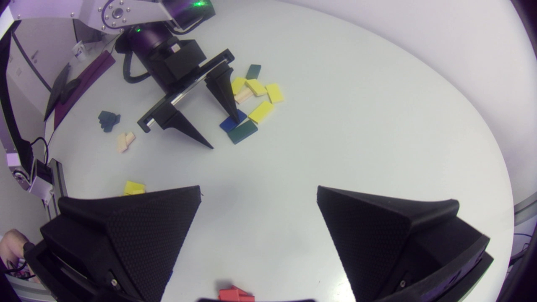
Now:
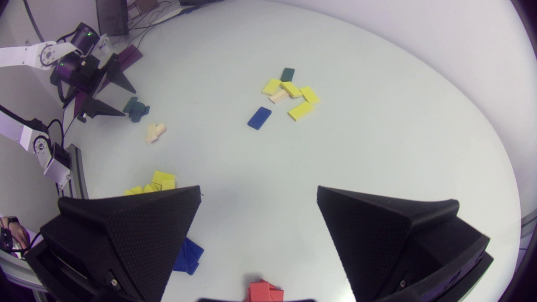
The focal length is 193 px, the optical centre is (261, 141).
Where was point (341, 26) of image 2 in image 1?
[314, 16]
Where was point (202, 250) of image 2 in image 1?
hidden
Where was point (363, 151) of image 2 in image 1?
[333, 149]
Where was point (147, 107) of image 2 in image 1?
[118, 116]
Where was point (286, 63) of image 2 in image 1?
[253, 59]
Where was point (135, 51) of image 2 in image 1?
[109, 57]
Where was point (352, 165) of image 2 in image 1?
[321, 165]
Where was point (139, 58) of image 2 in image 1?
[112, 64]
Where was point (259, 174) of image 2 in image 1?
[222, 180]
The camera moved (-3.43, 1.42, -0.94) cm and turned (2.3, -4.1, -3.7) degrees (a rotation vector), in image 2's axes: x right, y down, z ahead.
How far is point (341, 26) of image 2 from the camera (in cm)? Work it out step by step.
Same point in image 1: (314, 16)
Lens distortion: too large to triangulate
Estimated depth ≈ 49.7 cm
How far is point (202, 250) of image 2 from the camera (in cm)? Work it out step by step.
Same point in image 1: hidden, so can't triangulate
Estimated depth ≈ 21.2 cm
